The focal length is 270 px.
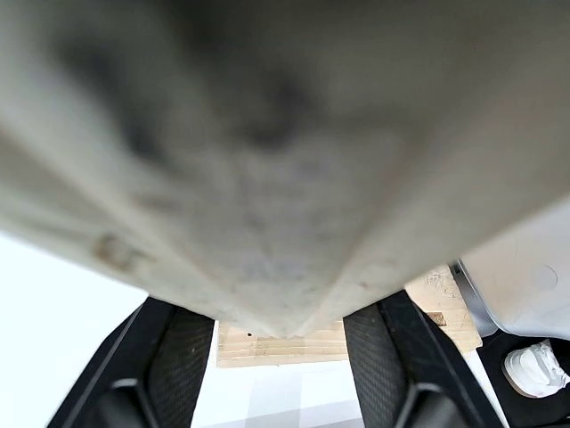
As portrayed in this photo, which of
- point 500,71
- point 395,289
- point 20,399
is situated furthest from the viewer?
point 20,399

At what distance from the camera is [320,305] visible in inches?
2.68

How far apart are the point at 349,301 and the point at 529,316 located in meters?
0.268

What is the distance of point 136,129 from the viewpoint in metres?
0.031

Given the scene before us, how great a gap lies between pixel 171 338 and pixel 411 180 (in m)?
0.058

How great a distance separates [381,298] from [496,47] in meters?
0.050

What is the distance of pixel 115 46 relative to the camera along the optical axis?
31 millimetres

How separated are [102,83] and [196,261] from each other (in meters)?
0.030

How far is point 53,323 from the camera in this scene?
0.193 metres

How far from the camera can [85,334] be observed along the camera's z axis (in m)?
0.195

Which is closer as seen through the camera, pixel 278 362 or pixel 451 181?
pixel 451 181

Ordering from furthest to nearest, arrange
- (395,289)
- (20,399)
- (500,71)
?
(20,399) > (395,289) > (500,71)

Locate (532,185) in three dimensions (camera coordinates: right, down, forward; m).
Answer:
(0.032, -0.006, 0.035)

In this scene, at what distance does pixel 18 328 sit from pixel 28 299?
0.021 meters

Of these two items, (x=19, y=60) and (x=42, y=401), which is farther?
(x=42, y=401)

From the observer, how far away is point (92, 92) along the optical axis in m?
0.032

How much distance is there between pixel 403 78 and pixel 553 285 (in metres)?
0.277

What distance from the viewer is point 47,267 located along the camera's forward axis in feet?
0.690

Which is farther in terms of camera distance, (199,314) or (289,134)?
(199,314)

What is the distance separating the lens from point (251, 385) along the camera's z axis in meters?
0.207

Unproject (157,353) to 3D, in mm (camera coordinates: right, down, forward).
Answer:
(-27, 25, 57)

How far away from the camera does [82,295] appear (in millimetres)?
207

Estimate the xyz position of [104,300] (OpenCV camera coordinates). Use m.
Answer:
(-0.139, 0.051, 0.209)
